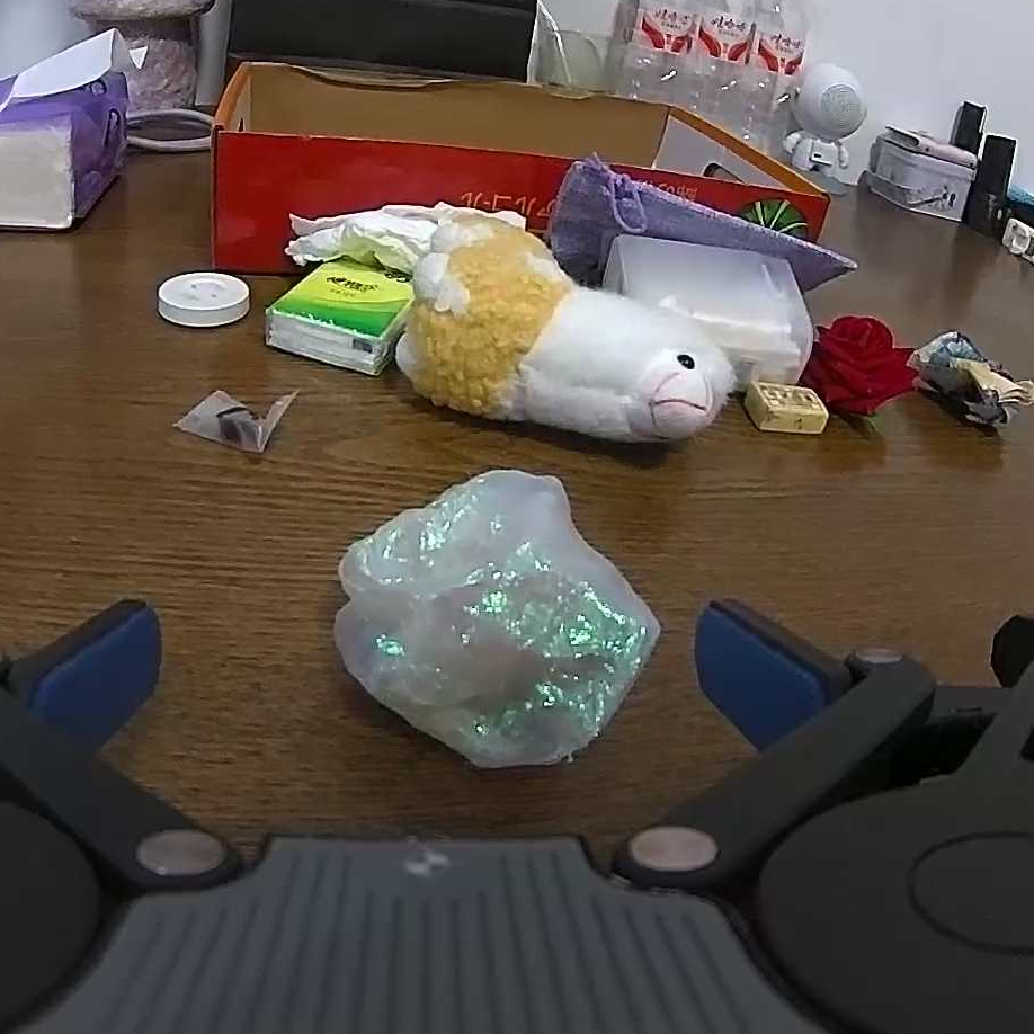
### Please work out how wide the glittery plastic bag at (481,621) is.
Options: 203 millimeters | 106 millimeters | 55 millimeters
55 millimeters

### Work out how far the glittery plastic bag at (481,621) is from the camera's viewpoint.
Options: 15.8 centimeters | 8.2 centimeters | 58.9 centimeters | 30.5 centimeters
15.8 centimeters

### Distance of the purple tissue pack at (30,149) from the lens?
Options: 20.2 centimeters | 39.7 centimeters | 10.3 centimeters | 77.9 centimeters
39.7 centimeters

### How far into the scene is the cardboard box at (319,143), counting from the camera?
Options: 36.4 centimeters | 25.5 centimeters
36.4 centimeters

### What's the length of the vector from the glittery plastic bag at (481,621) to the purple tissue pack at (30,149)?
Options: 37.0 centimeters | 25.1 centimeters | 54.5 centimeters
37.0 centimeters

